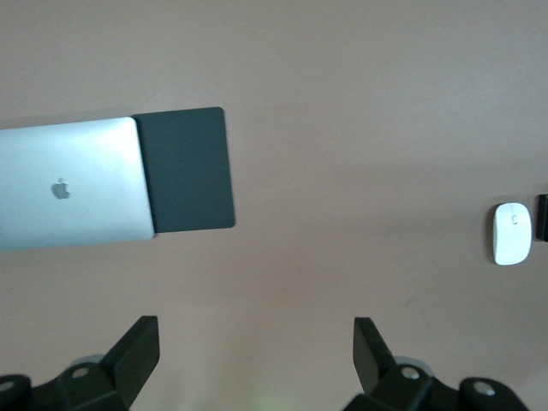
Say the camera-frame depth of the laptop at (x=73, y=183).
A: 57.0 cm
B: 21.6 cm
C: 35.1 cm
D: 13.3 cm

A: 57.0 cm

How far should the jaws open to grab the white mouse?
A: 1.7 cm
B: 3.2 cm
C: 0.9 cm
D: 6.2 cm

D: 6.2 cm

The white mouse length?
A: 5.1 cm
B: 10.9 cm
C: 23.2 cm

B: 10.9 cm

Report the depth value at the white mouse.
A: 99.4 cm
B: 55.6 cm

B: 55.6 cm

